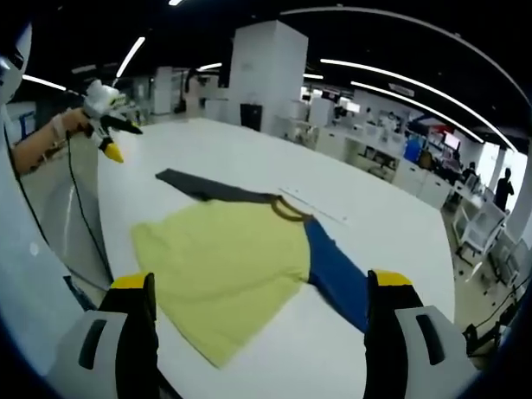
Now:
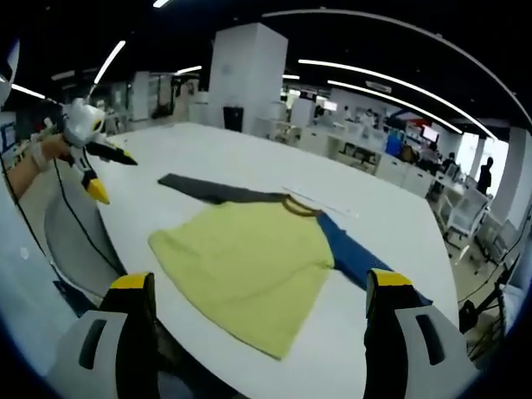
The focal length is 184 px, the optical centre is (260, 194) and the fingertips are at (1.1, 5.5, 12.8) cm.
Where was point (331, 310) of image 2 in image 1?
[290, 327]
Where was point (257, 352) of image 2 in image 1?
[198, 354]
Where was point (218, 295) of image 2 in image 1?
[179, 291]
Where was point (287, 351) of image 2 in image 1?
[227, 361]
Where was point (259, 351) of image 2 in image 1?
[201, 354]
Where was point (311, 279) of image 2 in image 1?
[279, 292]
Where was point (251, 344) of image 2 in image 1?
[194, 345]
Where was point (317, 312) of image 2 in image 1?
[274, 325]
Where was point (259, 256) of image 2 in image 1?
[230, 258]
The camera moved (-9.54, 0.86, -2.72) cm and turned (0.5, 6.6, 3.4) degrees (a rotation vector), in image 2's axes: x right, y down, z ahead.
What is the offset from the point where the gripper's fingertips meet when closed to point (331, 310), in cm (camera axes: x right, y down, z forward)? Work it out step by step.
In image 1: (290, 327)
Lens distortion: too large to triangulate
Depth ≈ 27.3 cm
Right of the camera ≈ 13.3 cm
Down from the camera ≈ 21.5 cm
From the fingertips = (right, down, depth) − fingertips = (13.3, 21.5, 27.3) − (1.1, 5.5, 12.8) = (12.2, 16.0, 14.5) cm
Would the fingertips close on that exact spot? no
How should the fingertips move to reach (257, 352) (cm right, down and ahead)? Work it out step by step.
In image 1: (198, 354)
Lens distortion: too large to triangulate
Depth ≈ 20.1 cm
Right of the camera ≈ -0.4 cm
Down from the camera ≈ 23.9 cm
From the fingertips = (right, down, depth) − fingertips = (-0.4, 23.9, 20.1) − (1.1, 5.5, 12.8) = (-1.5, 18.4, 7.3) cm
Would the fingertips close on that exact spot? no
